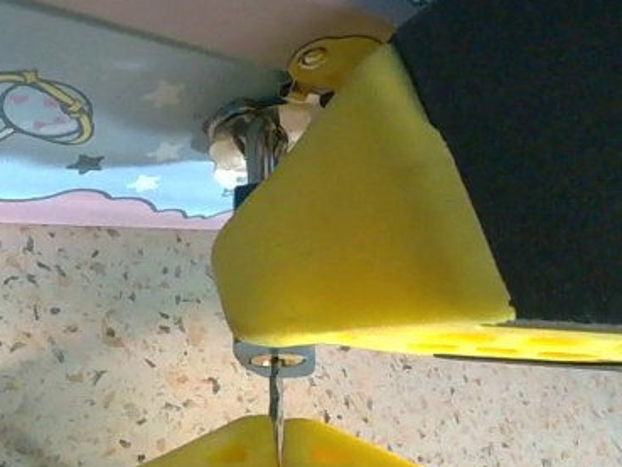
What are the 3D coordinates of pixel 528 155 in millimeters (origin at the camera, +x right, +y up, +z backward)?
(24, 9, -74)

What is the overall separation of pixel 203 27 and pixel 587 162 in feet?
0.162

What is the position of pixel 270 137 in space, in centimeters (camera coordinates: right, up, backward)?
(-0.7, 1.6, -11.0)

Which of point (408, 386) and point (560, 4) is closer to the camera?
point (560, 4)

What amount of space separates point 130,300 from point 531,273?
89mm

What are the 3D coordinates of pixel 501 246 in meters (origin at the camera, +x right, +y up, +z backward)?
(0.021, -0.001, -0.073)

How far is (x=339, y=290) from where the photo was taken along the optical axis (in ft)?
0.273

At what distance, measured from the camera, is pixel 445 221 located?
0.243 feet

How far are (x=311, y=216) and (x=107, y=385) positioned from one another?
6.2 cm

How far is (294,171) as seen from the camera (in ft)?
0.292

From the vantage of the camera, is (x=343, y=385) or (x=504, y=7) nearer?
(x=504, y=7)

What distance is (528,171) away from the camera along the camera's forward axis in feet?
0.241

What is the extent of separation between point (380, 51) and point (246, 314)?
0.041 meters

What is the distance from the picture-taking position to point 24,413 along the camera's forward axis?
0.361 ft

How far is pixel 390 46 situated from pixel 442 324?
0.116 feet

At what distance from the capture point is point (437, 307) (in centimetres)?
7.4

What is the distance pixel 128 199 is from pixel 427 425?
104 mm

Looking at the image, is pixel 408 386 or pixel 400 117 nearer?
pixel 400 117

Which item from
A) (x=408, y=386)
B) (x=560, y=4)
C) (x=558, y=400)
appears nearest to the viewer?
(x=560, y=4)

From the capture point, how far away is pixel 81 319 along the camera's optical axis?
0.414ft

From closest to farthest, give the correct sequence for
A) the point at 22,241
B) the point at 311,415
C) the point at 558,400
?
the point at 22,241, the point at 311,415, the point at 558,400

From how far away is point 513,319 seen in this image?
0.072 meters

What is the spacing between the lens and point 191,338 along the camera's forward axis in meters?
0.142
